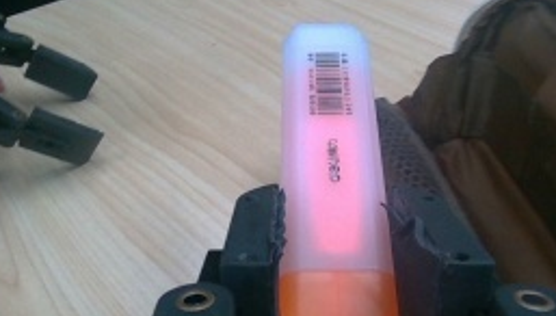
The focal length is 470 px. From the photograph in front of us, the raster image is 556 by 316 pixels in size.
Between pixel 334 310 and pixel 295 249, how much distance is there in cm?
1.4

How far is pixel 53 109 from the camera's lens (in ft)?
1.098

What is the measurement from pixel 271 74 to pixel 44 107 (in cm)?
16.1

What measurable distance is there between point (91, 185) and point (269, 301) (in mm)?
225

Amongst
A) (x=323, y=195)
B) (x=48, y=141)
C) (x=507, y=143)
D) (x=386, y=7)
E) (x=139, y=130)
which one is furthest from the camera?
(x=386, y=7)

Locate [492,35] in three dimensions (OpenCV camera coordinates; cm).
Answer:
(9.8, -5.6, 21.5)

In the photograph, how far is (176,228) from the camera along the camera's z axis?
246 millimetres

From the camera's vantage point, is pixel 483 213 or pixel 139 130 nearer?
pixel 483 213

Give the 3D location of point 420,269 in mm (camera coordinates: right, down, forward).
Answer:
(24, 19, 78)

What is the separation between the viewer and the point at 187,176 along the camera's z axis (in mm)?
276

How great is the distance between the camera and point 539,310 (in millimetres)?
64

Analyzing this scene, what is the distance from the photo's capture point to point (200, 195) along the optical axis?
0.263 m

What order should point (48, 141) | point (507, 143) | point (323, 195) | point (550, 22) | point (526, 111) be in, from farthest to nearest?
point (48, 141) > point (507, 143) > point (526, 111) > point (550, 22) > point (323, 195)

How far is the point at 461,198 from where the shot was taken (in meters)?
0.242

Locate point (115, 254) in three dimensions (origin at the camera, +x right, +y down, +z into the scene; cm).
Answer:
(-8.1, 4.8, 23.4)

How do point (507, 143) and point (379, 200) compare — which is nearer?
point (379, 200)

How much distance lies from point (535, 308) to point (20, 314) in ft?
0.712

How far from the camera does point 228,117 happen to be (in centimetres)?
31.7

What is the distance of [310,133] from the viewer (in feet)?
0.378

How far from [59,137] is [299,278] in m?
0.220

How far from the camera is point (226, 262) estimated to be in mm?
74

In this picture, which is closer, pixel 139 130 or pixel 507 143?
pixel 507 143

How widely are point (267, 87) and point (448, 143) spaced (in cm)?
13.7
